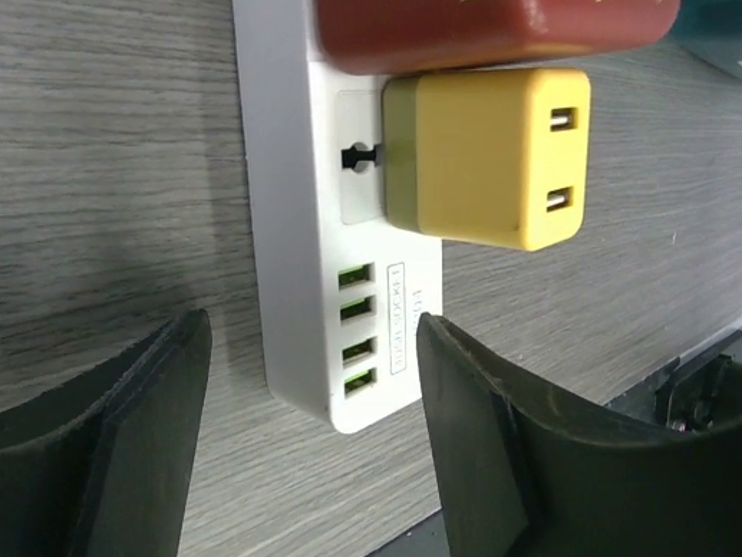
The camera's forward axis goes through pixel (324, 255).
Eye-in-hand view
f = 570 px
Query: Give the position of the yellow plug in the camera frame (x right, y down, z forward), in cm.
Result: (3.6, -2.4, 12.5)
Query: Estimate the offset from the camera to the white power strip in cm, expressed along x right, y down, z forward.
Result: (0.4, 2.2, 15.2)
